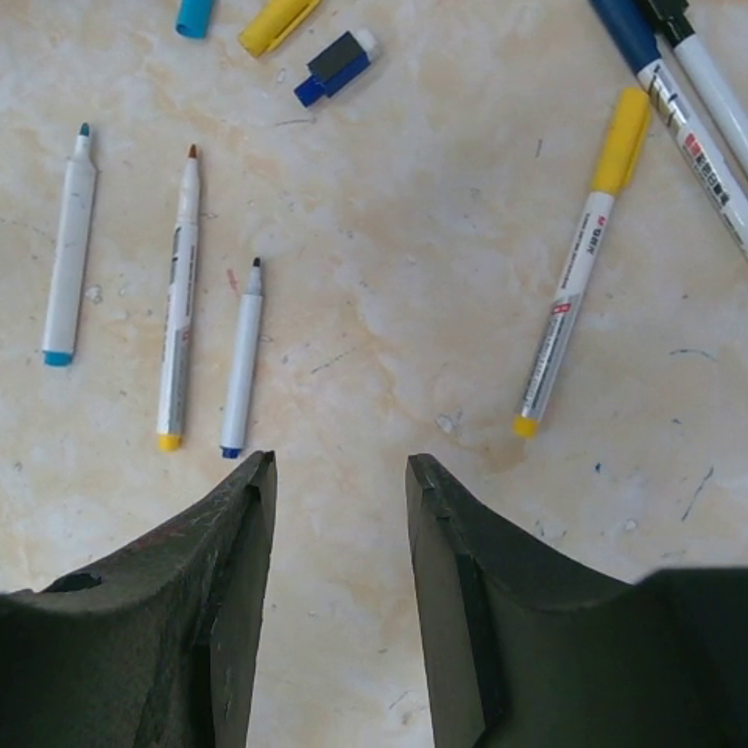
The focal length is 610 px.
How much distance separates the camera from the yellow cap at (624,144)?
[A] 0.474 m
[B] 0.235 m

[B]

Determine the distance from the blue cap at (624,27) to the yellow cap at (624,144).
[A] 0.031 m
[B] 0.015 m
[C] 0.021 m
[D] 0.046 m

[D]

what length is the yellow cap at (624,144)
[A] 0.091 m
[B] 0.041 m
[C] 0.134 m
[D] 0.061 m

[B]

